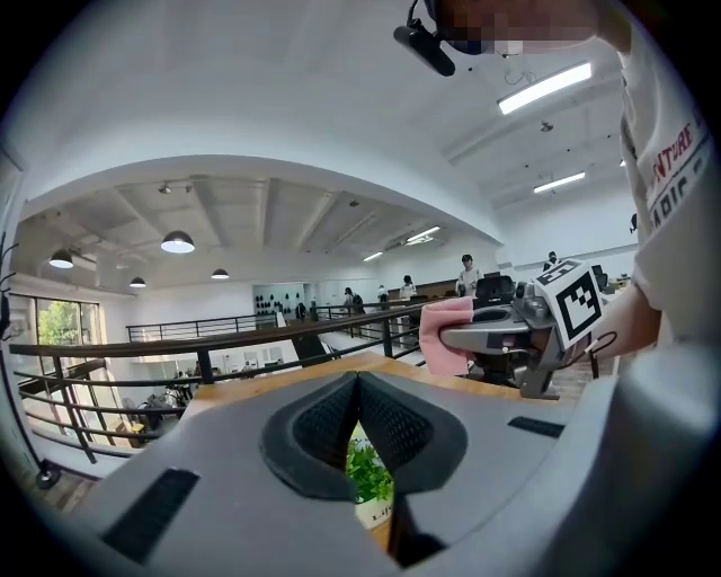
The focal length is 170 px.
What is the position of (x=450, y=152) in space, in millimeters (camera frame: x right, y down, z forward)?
(1643, -2422, 2316)

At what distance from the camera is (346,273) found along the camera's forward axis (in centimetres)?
629.7

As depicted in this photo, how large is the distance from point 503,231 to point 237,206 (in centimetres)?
680.6

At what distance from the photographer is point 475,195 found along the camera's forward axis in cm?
295.5

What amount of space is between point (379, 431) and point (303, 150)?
1.569 meters

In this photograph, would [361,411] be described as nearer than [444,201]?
Yes

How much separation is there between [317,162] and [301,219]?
12.285ft

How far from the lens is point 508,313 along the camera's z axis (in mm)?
166

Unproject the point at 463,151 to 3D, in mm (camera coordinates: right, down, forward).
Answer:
(1819, -2360, 2159)

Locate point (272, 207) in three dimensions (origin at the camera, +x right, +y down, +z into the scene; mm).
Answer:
(-2128, -2032, 3762)

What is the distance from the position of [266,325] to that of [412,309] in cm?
544.6

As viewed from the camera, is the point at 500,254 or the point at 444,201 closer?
the point at 444,201

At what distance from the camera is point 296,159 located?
1023mm

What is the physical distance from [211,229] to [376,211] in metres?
4.499

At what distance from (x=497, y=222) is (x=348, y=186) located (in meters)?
4.473

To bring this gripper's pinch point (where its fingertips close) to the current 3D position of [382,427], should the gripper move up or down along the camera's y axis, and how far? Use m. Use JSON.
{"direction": "down", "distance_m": 0.021}

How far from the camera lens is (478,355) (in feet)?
0.575

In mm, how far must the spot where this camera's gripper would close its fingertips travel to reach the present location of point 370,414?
31

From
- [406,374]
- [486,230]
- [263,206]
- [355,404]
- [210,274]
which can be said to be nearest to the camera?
[355,404]

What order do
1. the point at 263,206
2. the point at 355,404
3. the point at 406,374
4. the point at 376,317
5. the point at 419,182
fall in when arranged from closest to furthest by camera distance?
1. the point at 355,404
2. the point at 406,374
3. the point at 376,317
4. the point at 419,182
5. the point at 263,206

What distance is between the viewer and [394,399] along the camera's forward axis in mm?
70

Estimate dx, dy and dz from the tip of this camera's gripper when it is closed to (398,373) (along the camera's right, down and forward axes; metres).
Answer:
(0.177, 0.329, 0.601)

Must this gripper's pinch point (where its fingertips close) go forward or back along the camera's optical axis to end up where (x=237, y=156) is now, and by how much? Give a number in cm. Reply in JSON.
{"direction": "forward", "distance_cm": 69.2}

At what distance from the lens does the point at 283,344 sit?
4719 millimetres

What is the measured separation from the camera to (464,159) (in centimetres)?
235.0

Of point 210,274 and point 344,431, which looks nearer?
point 344,431

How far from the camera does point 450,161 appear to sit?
2.423 m
